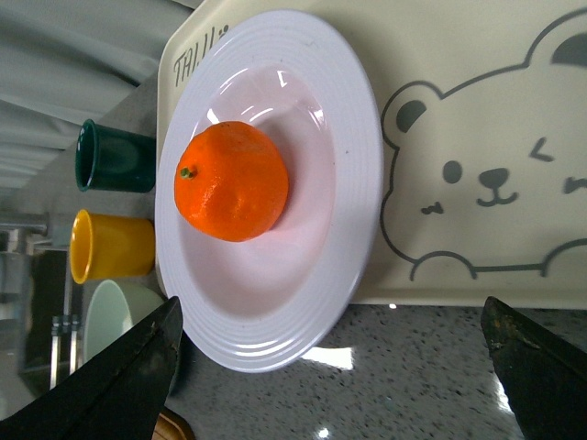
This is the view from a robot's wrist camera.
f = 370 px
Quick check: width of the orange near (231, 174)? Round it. 7 cm
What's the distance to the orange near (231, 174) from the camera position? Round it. 20 cm
